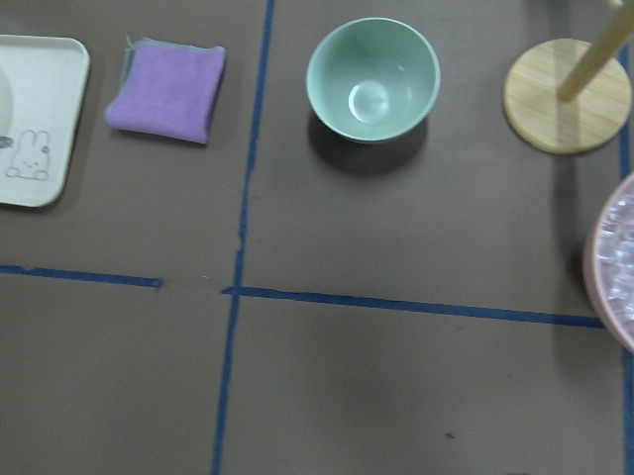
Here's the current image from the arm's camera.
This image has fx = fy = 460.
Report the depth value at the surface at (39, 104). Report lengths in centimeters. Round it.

59

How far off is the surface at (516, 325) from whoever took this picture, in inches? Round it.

18

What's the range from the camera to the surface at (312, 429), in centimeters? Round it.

48

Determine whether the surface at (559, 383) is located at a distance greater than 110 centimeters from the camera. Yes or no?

No

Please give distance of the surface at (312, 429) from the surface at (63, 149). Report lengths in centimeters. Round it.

45

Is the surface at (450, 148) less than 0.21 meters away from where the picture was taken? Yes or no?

No

